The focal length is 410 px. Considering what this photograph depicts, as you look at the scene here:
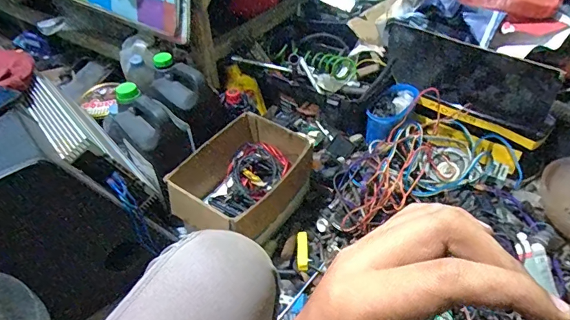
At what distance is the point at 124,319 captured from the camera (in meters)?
0.348

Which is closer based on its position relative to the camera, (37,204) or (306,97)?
(37,204)

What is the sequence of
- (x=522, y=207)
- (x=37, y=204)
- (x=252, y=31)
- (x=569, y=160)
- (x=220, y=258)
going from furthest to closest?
(x=252, y=31)
(x=569, y=160)
(x=522, y=207)
(x=37, y=204)
(x=220, y=258)

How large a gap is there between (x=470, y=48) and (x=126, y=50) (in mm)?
884

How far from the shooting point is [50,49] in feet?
4.755

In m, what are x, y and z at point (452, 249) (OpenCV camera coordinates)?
(0.076, 0.040, 0.186)

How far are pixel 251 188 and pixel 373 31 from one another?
1.905 feet

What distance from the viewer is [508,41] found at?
918 mm

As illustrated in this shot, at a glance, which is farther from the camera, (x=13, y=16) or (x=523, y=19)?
(x=13, y=16)

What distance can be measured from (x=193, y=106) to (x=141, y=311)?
27.74 inches

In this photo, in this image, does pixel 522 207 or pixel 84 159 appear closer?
pixel 84 159

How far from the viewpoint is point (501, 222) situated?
2.800 feet

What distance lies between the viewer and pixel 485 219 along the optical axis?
86.5 centimetres

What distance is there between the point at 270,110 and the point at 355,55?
11.51 inches

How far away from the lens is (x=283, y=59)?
1.223 m

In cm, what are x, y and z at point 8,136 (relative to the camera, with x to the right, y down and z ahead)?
(-46.2, -3.9, 68.6)

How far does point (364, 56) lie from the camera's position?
1.160m

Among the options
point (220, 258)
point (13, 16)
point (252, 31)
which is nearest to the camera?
point (220, 258)

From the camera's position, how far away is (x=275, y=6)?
1.285 metres

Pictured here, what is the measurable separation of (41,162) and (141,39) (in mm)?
573

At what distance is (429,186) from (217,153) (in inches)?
19.68

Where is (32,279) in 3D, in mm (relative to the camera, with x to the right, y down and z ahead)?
(-433, 204, 705)

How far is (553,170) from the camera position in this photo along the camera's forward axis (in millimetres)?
1026
